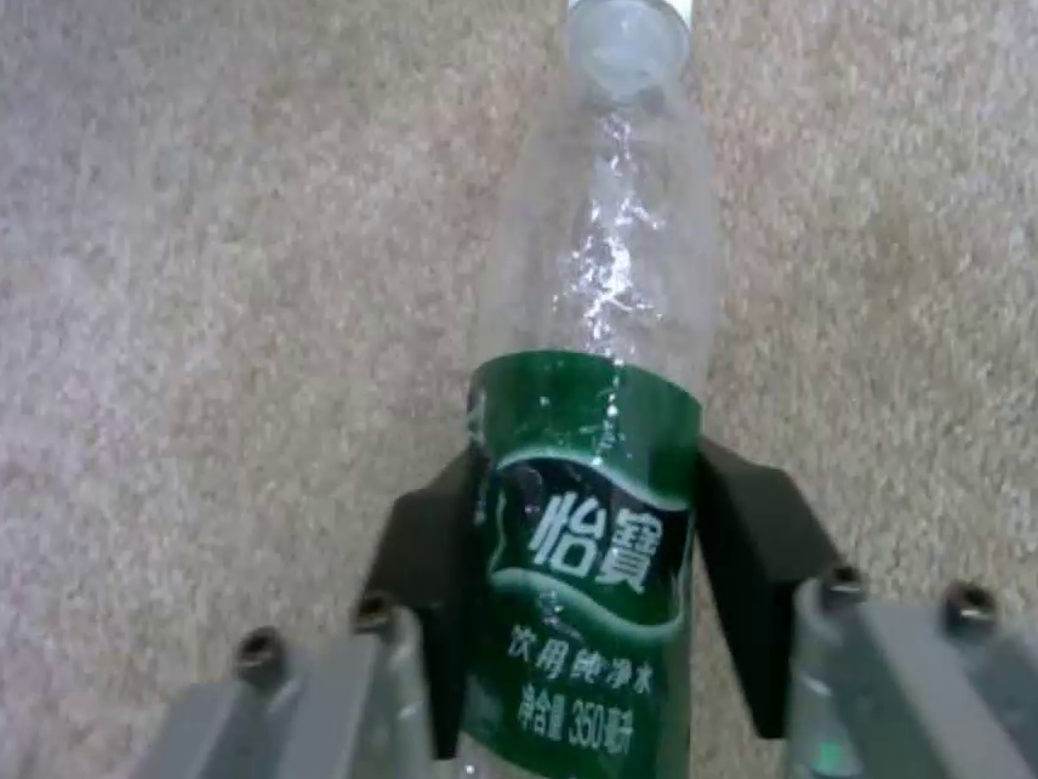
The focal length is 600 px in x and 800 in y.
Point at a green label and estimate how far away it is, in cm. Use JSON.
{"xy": [577, 689], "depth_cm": 9.1}
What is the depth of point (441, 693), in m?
0.081
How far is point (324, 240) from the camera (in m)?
0.166
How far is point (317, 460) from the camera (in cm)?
15.6
